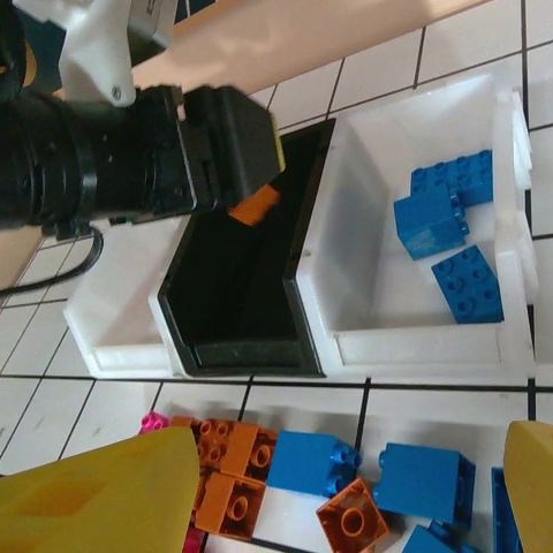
The horizontal offset in the image from the tool tip to the blue brick @ (426, 483) is 1.6 in to the right.
Measured at the fingertips, my distance to the black container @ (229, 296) is 11.6 in.
In the gripper's frame, the orange-brown lego @ (353, 523) sits relative to its pointing line, up or down, at 5.8 in down.
Distance from the claw tips to the blue lego @ (311, 463) is estimated at 6.8 in.
The forward distance from the fingertips along the gripper's pointing direction to the orange-brown lego @ (353, 523) is 3.4 in.
Measured left/right from the fingertips, the orange-brown lego @ (353, 523) sits 0.2 in to the right.
